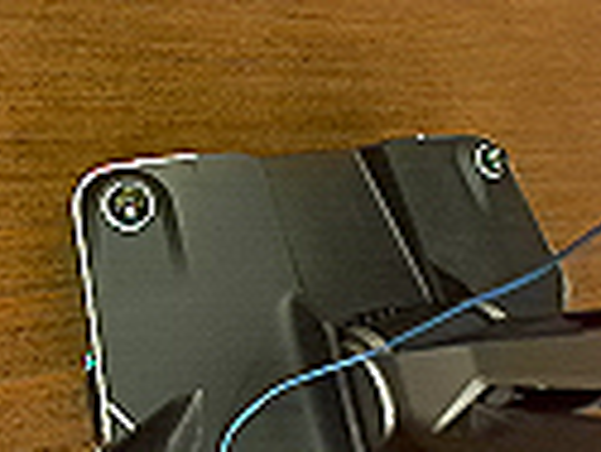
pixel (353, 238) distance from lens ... 591 millimeters
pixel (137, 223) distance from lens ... 448 millimeters
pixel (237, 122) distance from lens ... 739 millimeters
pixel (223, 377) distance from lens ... 426 millimeters
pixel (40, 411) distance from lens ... 532 millimeters
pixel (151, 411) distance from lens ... 389 millimeters
